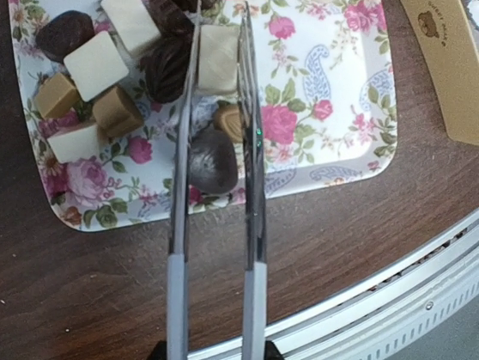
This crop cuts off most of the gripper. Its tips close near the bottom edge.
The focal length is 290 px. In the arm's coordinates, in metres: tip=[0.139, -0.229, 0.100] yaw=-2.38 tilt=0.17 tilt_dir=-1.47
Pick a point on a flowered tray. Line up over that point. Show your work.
Flowered tray: at (325, 70)
Spot straight below the gripper: (199, 246)
Gap right in the image: about 0.075 m
Gap up in the image: about 0.111 m
Image right, in the arm's axes = (cos(yaw), sin(yaw)) = (cos(-2.38), sin(-2.38)) = (-0.724, -0.690)
Image up, in the arm's axes = (-sin(yaw), cos(yaw)) = (0.690, -0.724)
Move = gap right * image right + gap up * image up = 0.075 * (-0.724, -0.690) + 0.111 * (0.690, -0.724) = (0.022, -0.132) m
Target = tip + move = (0.139, -0.229) + (0.022, -0.132) = (0.161, -0.361) m
Length of the move = sqrt(0.022^2 + (-0.132)^2) = 0.134 m
Lined up before moving (within 0.02 m)? 0.134 >= 0.02, so no
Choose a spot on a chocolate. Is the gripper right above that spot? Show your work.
Chocolate: at (69, 31)
Spot straight below the gripper: (199, 246)
Gap right in the image: about -0.067 m
Gap up in the image: about 0.129 m
Image right, in the arm's axes = (cos(yaw), sin(yaw)) = (cos(-2.38), sin(-2.38)) = (-0.724, -0.690)
Image up, in the arm's axes = (-sin(yaw), cos(yaw)) = (0.690, -0.724)
Move = gap right * image right + gap up * image up = -0.067 * (-0.724, -0.690) + 0.129 * (0.690, -0.724) = (0.138, -0.047) m
Target = tip + move = (0.139, -0.229) + (0.138, -0.047) = (0.277, -0.276) m
Length of the move = sqrt(0.138^2 + (-0.047)^2) = 0.146 m
Lined up (within 0.02 m)? 0.146 >= 0.02, so no
